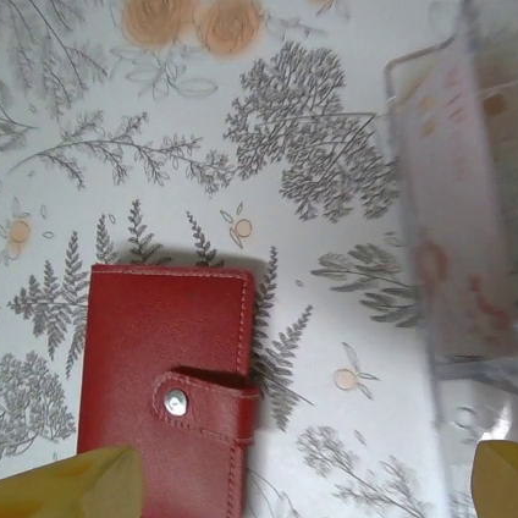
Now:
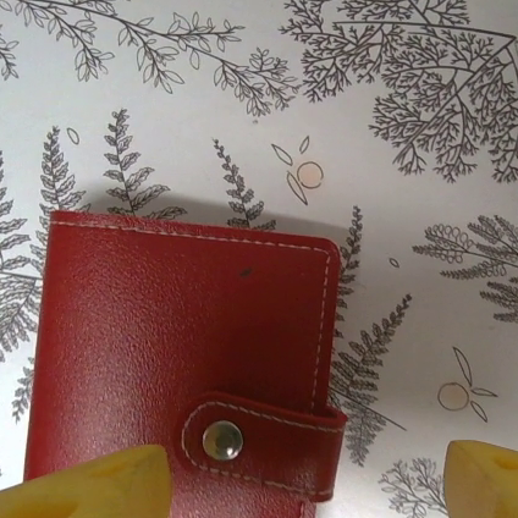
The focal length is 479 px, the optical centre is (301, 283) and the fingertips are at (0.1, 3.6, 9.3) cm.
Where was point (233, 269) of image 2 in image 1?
[183, 293]
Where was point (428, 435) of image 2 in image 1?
[329, 408]
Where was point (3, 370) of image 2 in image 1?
[77, 365]
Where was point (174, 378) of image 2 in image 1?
[152, 364]
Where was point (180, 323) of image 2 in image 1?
[156, 329]
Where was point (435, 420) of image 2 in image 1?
[334, 398]
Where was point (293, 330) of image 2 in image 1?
[220, 330]
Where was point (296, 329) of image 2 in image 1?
[221, 329]
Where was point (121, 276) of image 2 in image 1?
[126, 302]
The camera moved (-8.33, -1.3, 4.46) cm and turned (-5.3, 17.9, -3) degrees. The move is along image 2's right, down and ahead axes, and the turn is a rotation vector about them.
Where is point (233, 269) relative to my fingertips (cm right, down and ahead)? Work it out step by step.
Same point in image 1: (183, 293)
Lens distortion: small
Corrected for the turn = (183, 293) rotated by (5.3, -17.9, 3) degrees = (5, 235)
Disparity in x = 5 - 233 = -228 px
Pixels from centre = 5 - 301 = -296 px
Depth = (focal length · move right - pixels from centre · move ahead) / disparity = (479 · (-8.33) - (-296) · 4.46) / (-228) = (-3990.07 - (-1320.16)) / (-228) = -2669.91 / (-228) = 11.7 cm
Right of the camera = (x - centre x) · depth / focal length = (233 - 301) · 11.7 / 479 = -1.7 cm
Down from the camera = (y - centre y) · depth / focal length = (269 - 283) · 11.7 / 479 = -0.3 cm
Offset = (right, down, depth) - fingertips = (-1.7, -0.3, 11.7) - (0.1, 3.6, 9.3) = (-1.8, -3.9, 2.4) cm
Would closing now pinch that exact spot? no
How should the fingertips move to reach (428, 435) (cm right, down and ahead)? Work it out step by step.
Same point in image 1: (329, 408)
Lens distortion: small
Corrected for the turn = (329, 408) rotated by (5.3, -17.9, 3) degrees = (172, 362)
Disparity in x = 172 - 428 = -256 px
Pixels from centre = 172 - 301 = -129 px
Depth = (focal length · move right - pixels from centre · move ahead) / disparity = (479 · (-8.33) - (-129) · 4.46) / (-256) = (-3990.07 - (-575.34)) / (-256) = -3414.73 / (-256) = 13.3 cm
Right of the camera = (x - centre x) · depth / focal length = (428 - 301) · 13.3 / 479 = 3.5 cm
Down from the camera = (y - centre y) · depth / focal length = (435 - 283) · 13.3 / 479 = 4.2 cm
Offset = (right, down, depth) - fingertips = (3.5, 4.2, 13.3) - (0.1, 3.6, 9.3) = (3.4, 0.6, 4.0) cm
Would closing now pinch that exact spot? no
